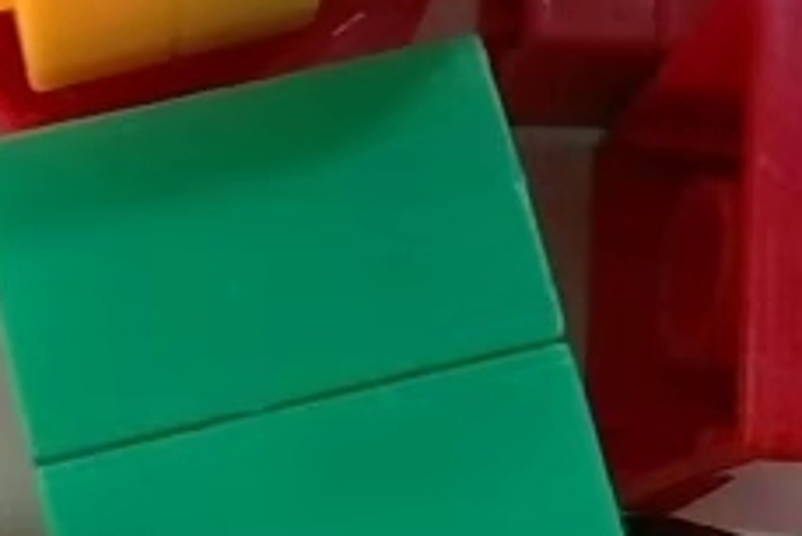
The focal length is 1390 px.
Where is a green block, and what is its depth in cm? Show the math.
Pixel: (250, 250)
Endpoints: (227, 94), (299, 400)
Size in the image = √((299 − 227)² + (400 − 94)²) = 314 px
Actual size ≈ 2.0 cm
Distance from the camera = focal length × actual size / size in the image = 1390 × 2.0 / 314 = 8.9 cm
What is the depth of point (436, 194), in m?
0.09
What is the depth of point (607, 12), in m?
0.10
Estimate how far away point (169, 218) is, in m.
0.09
